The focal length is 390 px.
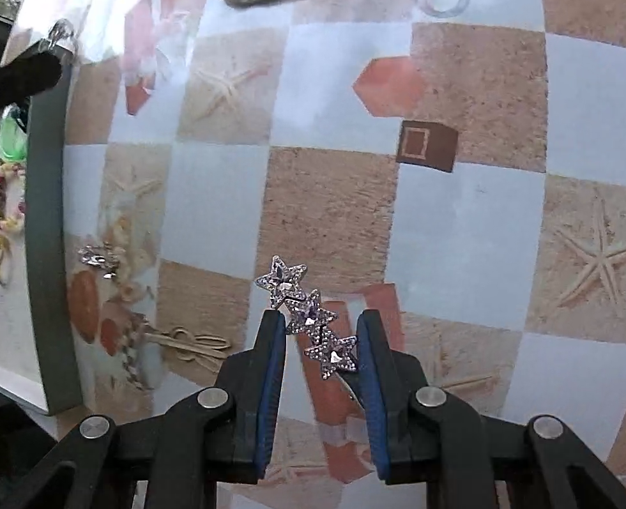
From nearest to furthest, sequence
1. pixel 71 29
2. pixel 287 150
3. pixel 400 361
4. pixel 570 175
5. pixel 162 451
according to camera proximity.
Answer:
1. pixel 162 451
2. pixel 400 361
3. pixel 570 175
4. pixel 287 150
5. pixel 71 29

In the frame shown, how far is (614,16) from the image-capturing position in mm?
118

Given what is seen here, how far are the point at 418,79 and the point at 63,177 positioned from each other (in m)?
0.26

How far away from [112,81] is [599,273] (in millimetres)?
311

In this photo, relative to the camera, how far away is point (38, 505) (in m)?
0.04

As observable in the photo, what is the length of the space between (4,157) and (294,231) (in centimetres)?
32.3

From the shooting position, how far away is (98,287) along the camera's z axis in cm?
24.0

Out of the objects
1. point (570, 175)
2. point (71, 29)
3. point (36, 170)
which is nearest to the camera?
point (570, 175)

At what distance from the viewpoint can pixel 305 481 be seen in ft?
0.61

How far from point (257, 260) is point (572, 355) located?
0.502ft

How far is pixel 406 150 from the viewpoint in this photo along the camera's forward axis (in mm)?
162

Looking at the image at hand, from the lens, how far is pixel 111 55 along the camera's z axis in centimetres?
23.4

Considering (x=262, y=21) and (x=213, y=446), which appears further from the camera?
(x=262, y=21)

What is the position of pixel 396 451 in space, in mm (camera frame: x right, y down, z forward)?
(15, 36, 64)

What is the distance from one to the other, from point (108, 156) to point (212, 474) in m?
0.23

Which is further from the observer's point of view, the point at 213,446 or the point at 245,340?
the point at 245,340

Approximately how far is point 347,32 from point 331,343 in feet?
0.47

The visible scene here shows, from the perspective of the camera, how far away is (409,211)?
0.536 ft

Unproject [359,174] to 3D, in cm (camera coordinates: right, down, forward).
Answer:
(2.1, -3.5, 17.1)

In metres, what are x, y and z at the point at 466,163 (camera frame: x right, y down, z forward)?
(0.065, -0.037, 0.153)

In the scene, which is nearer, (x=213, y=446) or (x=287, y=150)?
(x=213, y=446)

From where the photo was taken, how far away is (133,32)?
0.23 metres

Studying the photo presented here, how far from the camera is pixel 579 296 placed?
0.14 m
